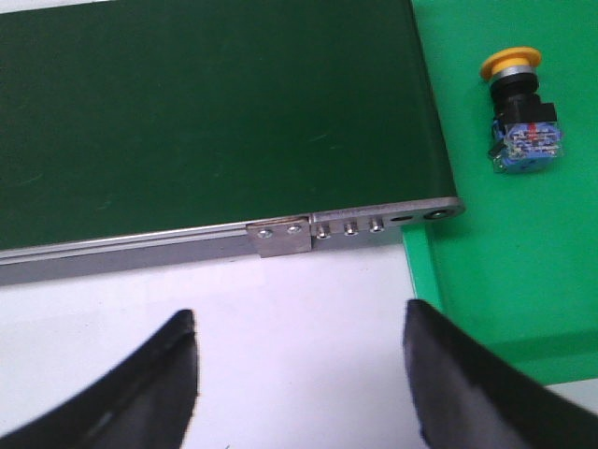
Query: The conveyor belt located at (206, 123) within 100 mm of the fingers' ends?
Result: no
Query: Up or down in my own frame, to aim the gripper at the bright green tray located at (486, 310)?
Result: down
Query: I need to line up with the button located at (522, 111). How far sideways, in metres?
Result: right by 0.138
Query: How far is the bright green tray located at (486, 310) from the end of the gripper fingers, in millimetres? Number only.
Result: 208
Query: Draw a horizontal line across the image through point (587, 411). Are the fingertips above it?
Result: yes
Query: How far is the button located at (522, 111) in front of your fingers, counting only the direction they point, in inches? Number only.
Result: 7.8
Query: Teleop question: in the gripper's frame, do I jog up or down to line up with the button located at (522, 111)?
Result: up
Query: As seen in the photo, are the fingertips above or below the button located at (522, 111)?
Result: below
